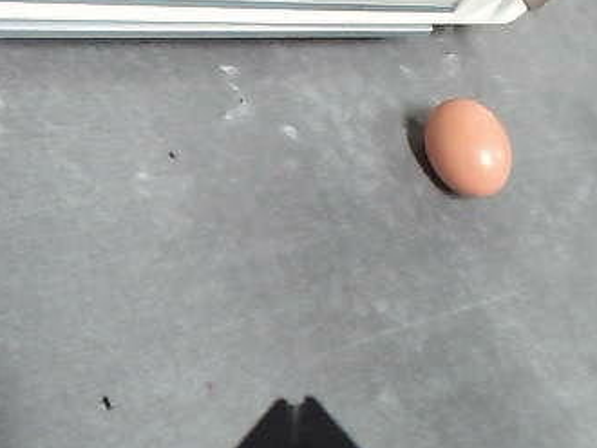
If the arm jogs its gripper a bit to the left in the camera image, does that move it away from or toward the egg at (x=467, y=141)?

away from

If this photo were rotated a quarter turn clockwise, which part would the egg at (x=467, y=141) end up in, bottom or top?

bottom

